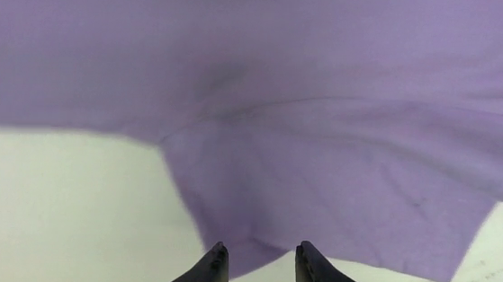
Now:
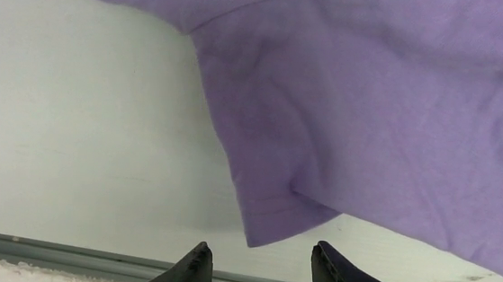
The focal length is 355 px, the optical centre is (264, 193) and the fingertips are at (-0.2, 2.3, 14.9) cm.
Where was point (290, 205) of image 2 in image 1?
[245, 249]
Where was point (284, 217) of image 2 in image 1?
[247, 256]
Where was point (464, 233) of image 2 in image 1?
[389, 251]
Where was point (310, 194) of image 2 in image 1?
[262, 238]
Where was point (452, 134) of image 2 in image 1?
[355, 182]
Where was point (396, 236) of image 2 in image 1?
[338, 261]
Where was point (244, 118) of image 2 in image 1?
[204, 192]
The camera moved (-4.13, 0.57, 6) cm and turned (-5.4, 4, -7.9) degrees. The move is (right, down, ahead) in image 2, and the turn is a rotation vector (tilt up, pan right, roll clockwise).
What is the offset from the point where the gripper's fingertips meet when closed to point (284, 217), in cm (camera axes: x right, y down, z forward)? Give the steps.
Same point in image 1: (247, 256)
Lens distortion: small
With the camera's turn undone = (247, 256) rotated by (5.4, -4, 7.9) degrees = (216, 218)
Disparity in x = 216 - 284 = -68 px
Pixels from centre = 216 - 264 = -48 px
Depth = (focal length * move right - pixels from centre * move ahead) / disparity = (355 * (-4.13) - (-48) * 6) / (-68) = (-1466.15 - (-288)) / (-68) = -1178.15 / (-68) = 17.3 cm
Right of the camera = (x - centre x) * depth / focal length = (284 - 264) * 17.3 / 355 = 1.0 cm
Down from the camera = (y - centre y) * depth / focal length = (217 - 193) * 17.3 / 355 = 1.2 cm
From the fingertips = (right, down, depth) - fingertips = (1.0, 1.2, 17.3) - (-0.2, 2.3, 14.9) = (1.2, -1.1, 2.4) cm
Would the fingertips close on that exact spot? no
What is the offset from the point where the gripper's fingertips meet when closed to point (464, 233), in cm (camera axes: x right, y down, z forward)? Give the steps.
Same point in image 1: (389, 251)
Lens distortion: small
With the camera's turn undone = (389, 251) rotated by (5.4, -4, 7.9) degrees = (354, 231)
Disparity in x = 354 - 464 = -110 px
Pixels from centre = 354 - 264 = 90 px
Depth = (focal length * move right - pixels from centre * move ahead) / disparity = (355 * (-4.13) - 90 * 6) / (-110) = (-1466.15 - 540) / (-110) = -2006.15 / (-110) = 18.2 cm
Right of the camera = (x - centre x) * depth / focal length = (464 - 264) * 18.2 / 355 = 10.3 cm
Down from the camera = (y - centre y) * depth / focal length = (233 - 193) * 18.2 / 355 = 2.1 cm
From the fingertips = (right, down, depth) - fingertips = (10.3, 2.1, 18.2) - (-0.2, 2.3, 14.9) = (10.5, -0.2, 3.3) cm
Would the fingertips close on that exact spot? no
